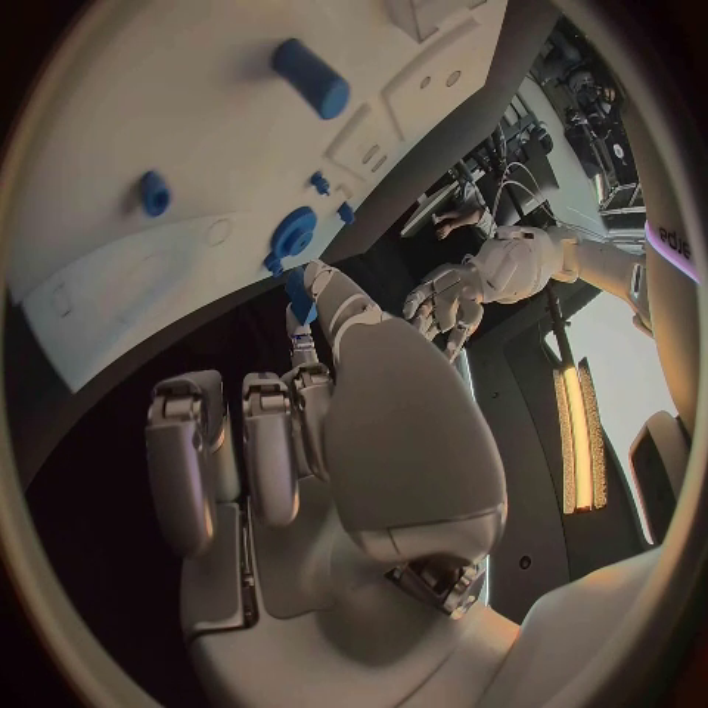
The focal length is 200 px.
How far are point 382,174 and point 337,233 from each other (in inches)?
5.23

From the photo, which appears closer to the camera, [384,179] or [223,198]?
[223,198]

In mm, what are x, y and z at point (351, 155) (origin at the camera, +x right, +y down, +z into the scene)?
(3, -156, 159)

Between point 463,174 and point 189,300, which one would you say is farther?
point 463,174

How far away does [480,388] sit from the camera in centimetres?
188.6

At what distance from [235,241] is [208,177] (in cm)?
7.5

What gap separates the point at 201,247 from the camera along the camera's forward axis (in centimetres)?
12.1

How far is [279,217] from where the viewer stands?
0.178 meters

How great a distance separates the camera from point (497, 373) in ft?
5.933

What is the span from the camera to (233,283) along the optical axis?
0.675ft

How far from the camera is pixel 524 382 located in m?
1.463

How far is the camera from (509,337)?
6.589 feet

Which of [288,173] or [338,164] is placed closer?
[288,173]

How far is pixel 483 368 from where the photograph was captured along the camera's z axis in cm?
205.0

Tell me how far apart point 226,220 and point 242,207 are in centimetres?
1.5

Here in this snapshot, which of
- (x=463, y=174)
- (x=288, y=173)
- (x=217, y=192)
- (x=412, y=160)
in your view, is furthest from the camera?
(x=463, y=174)

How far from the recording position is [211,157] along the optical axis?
7.1cm

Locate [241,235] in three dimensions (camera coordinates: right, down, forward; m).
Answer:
(-0.097, -0.086, 0.152)

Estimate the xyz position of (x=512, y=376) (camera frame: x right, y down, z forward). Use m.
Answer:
(1.680, 0.191, 1.627)

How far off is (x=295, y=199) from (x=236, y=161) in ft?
0.305

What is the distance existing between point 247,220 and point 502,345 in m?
2.722

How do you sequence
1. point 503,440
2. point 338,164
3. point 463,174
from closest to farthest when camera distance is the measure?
point 338,164 < point 463,174 < point 503,440
